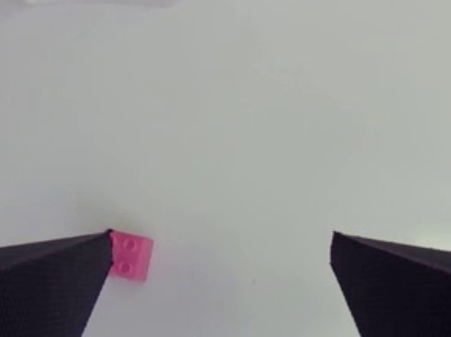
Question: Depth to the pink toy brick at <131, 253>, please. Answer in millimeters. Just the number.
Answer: 227

